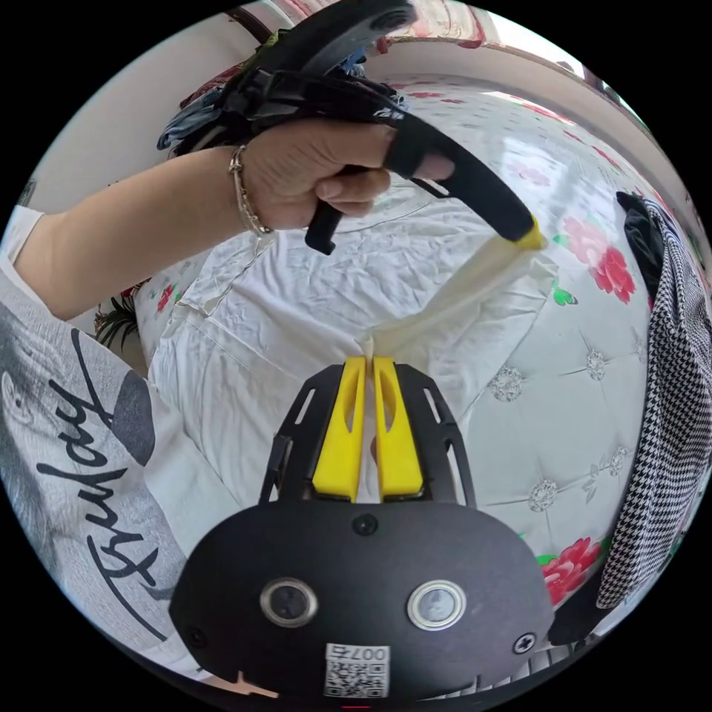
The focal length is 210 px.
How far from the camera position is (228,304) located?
0.789ft

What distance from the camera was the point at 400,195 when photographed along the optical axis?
0.658ft

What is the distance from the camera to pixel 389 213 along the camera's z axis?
198mm

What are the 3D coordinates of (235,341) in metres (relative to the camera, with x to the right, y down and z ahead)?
(-0.143, -0.025, 0.219)

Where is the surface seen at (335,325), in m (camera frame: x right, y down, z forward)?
(-0.020, -0.034, 0.184)

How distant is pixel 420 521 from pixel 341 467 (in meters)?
0.03

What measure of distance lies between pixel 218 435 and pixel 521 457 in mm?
297

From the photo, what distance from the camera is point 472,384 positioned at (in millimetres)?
145

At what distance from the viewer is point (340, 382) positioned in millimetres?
96

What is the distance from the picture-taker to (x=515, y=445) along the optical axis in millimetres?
126

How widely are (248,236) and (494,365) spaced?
14.26 inches

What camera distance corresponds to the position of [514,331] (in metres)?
0.14

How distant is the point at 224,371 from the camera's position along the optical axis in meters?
0.21

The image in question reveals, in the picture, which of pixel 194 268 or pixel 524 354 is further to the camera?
pixel 194 268

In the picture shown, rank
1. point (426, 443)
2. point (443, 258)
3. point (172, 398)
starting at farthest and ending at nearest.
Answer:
point (172, 398) → point (443, 258) → point (426, 443)

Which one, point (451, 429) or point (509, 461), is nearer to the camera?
point (451, 429)

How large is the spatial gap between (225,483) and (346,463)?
0.21 m

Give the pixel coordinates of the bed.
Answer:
(564, 415)
